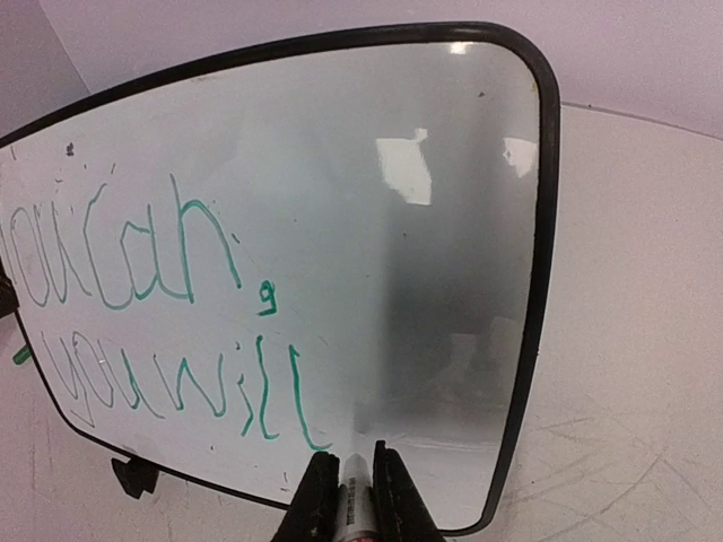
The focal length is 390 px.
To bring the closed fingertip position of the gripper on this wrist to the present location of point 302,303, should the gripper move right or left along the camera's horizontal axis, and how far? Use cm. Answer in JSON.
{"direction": "left", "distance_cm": 1.9}

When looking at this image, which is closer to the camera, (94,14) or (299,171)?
(299,171)

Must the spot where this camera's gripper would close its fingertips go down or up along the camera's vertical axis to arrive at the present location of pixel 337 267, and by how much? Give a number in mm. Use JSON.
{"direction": "up", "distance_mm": 53}

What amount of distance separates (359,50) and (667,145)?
43.1cm

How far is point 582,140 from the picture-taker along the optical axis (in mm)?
342

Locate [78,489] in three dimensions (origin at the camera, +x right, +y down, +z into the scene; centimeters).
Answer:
(-21.5, 16.9, 21.8)

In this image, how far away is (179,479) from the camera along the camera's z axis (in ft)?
0.723

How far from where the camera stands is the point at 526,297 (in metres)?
0.108

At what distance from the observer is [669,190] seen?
29.0 centimetres

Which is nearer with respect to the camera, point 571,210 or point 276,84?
point 276,84

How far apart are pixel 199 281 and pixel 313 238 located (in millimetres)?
50

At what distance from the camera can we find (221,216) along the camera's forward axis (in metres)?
0.124

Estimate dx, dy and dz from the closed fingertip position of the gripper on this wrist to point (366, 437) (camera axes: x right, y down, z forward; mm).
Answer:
(3, 14, 50)

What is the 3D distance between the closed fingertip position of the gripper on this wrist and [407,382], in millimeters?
41

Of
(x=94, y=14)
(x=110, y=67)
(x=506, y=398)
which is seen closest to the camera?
(x=506, y=398)

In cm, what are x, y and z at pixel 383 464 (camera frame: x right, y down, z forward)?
(0.7, 4.5, 8.4)

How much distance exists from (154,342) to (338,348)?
88mm

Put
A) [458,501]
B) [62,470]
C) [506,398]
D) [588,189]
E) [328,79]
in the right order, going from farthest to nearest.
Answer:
[588,189]
[62,470]
[458,501]
[506,398]
[328,79]

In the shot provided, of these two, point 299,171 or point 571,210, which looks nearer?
point 299,171

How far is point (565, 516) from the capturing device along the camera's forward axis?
0.567ft

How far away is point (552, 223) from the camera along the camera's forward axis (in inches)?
3.86

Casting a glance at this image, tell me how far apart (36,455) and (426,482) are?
0.331 m

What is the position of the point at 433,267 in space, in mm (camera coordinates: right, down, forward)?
(23, -2, 112)

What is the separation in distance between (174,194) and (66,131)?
0.069 m

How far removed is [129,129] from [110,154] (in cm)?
1.5

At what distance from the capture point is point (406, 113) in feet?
0.319

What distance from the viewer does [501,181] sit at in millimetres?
98
